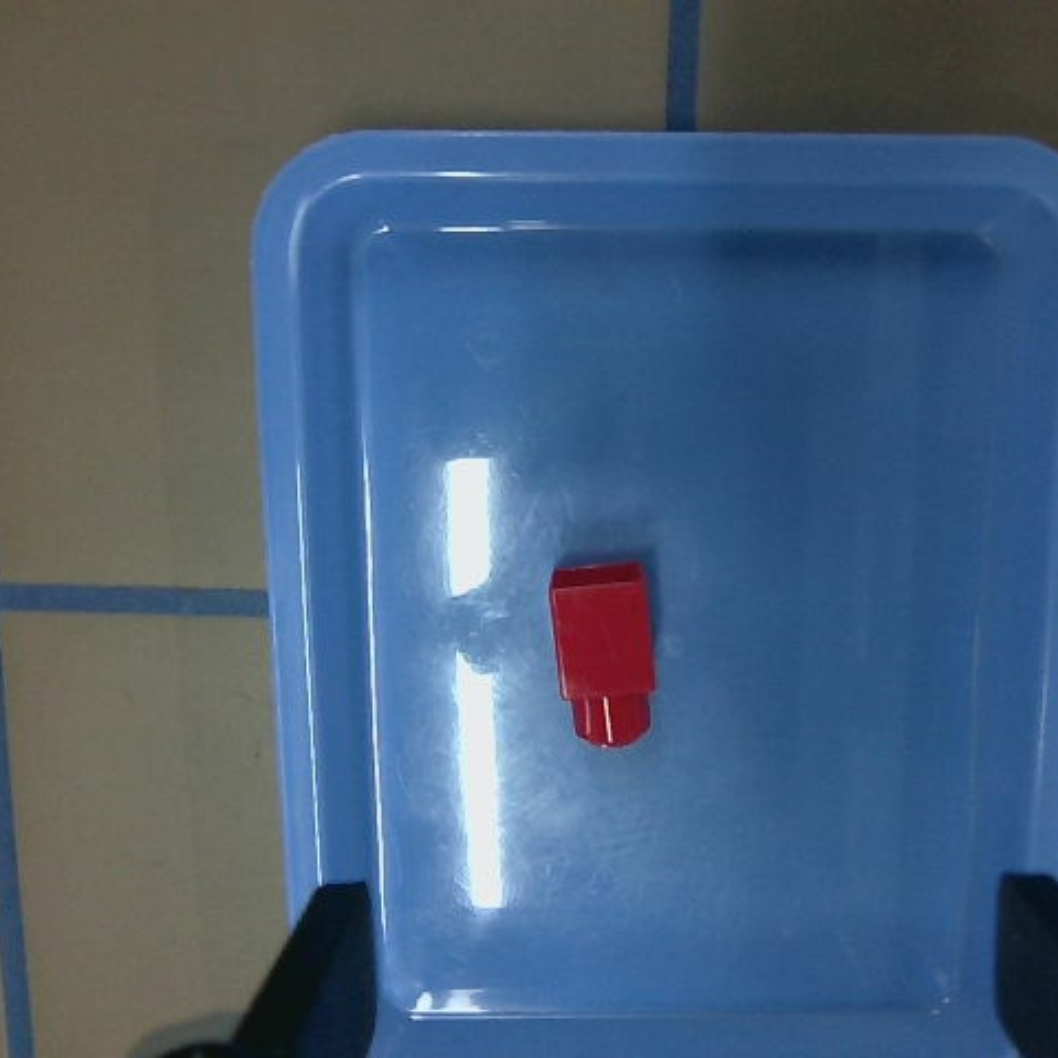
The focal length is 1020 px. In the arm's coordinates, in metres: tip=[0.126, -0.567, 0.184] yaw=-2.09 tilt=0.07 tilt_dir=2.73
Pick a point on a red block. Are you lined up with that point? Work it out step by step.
Red block: at (602, 653)
Where the gripper would land: (635, 633)
Error right in the picture ≈ -0.010 m
Error up in the picture ≈ -0.006 m
Picture right, in the arm's axes = (cos(yaw), sin(yaw)) = (cos(-2.09), sin(-2.09)) = (-0.496, -0.868)
Picture up, in the arm's axes = (-sin(yaw), cos(yaw)) = (0.868, -0.496)
Move = error right · picture right + error up · picture up = -0.010 · (-0.496, -0.868) + (-0.006) · (0.868, -0.496) = (0.000, 0.012) m
New position = tip + move = (0.126, -0.567) + (0.000, 0.012) = (0.126, -0.555) m
Distance to move = √(0.000² + 0.012²) = 0.012 m
Lined up (within 0.02 m)? 0.012 < 0.02, so yes
